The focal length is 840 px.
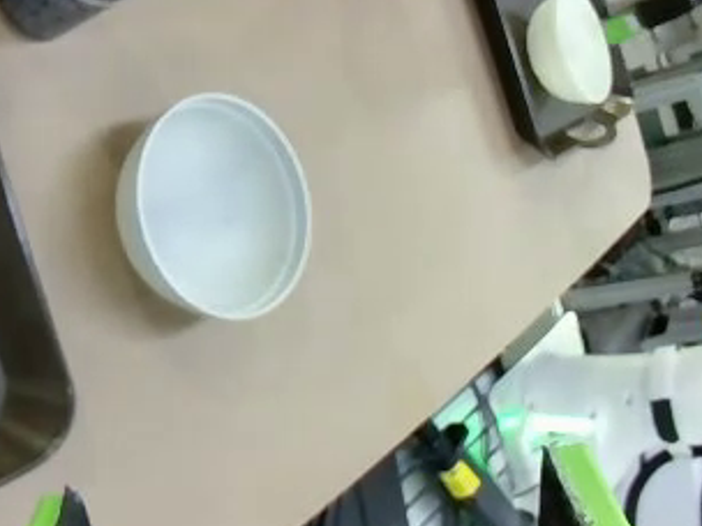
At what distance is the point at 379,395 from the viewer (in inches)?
22.54

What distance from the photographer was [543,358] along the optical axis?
3.215 ft

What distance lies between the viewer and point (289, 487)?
1.648 ft

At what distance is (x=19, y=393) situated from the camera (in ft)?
1.21

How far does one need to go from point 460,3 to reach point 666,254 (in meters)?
1.92

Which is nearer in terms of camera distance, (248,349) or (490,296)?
(248,349)

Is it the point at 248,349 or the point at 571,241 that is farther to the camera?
the point at 571,241

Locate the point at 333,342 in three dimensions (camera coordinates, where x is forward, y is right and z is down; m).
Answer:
(0.547, -0.011, 0.052)

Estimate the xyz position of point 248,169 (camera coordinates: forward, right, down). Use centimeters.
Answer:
(46.5, -5.7, -5.2)

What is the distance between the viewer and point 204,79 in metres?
0.49

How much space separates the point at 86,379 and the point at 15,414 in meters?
0.05

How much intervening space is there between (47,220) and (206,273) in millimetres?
89

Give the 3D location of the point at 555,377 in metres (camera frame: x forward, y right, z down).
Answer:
(0.963, 0.241, 0.136)

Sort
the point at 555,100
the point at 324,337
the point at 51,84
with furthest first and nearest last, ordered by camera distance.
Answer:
the point at 555,100
the point at 324,337
the point at 51,84

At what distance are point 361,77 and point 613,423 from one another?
1.751 ft

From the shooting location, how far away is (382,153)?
610 millimetres

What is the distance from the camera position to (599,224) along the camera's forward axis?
0.86m

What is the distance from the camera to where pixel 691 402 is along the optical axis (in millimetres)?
852

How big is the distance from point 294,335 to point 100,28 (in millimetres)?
221

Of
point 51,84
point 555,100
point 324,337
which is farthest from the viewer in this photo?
point 555,100

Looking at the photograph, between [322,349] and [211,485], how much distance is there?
12.1 cm

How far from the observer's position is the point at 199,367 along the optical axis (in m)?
0.47

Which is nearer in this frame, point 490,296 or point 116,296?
point 116,296
